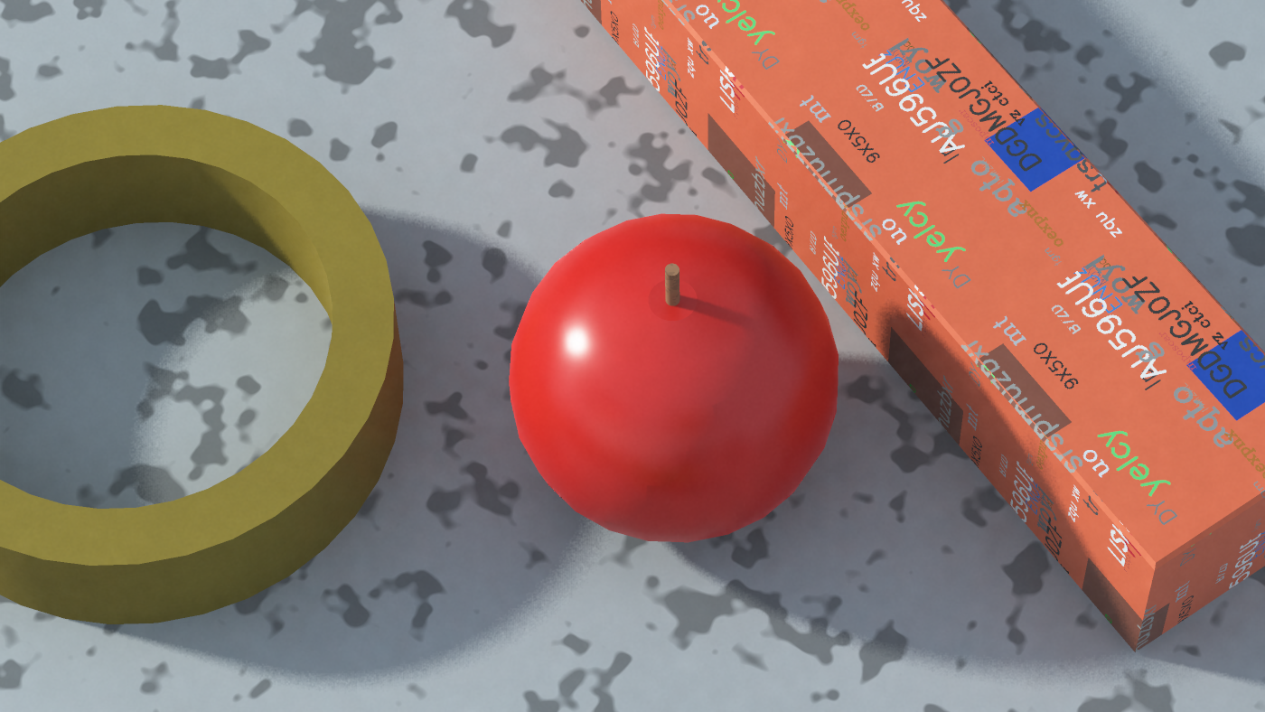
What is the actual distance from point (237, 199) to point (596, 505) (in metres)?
0.102

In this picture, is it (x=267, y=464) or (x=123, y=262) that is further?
(x=123, y=262)

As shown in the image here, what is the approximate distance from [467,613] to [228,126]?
106 millimetres

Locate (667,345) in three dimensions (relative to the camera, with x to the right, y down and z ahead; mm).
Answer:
(6, -2, 625)

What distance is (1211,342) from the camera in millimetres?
646

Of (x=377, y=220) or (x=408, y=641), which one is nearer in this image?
(x=408, y=641)

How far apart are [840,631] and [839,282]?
0.229ft

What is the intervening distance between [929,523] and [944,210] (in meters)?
0.058

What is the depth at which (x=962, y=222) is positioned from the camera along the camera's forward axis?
25.97 inches

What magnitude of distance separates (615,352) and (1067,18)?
0.150 metres

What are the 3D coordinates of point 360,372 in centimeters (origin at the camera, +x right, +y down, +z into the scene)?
(-5.0, 0.3, 65.8)

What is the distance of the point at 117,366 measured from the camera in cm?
68.8

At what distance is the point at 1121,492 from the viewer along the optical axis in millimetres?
631

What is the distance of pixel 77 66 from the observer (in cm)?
72.3

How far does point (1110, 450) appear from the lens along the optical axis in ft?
2.084

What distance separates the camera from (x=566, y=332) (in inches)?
24.88

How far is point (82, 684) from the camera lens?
25.77 inches

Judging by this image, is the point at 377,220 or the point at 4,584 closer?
the point at 4,584

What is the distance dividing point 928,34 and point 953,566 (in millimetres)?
101

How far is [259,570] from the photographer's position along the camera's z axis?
65.7cm

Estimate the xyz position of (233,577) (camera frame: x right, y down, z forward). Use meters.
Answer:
(-0.073, 0.040, 0.654)
